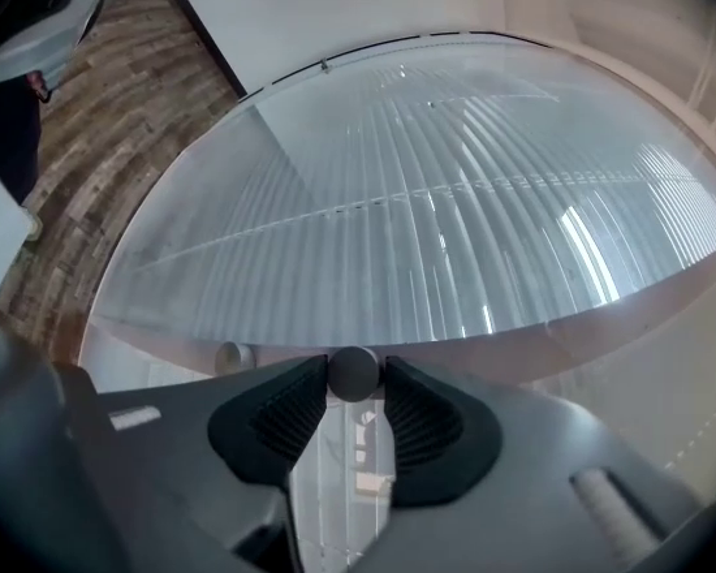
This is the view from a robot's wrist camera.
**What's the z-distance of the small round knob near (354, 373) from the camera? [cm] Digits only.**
12.0

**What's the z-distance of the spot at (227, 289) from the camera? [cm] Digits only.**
21.7

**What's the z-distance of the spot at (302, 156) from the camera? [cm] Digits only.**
29.9

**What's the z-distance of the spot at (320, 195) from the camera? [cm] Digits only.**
24.0

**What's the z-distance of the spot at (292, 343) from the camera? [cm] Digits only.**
17.2

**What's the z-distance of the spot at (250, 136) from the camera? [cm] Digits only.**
44.4

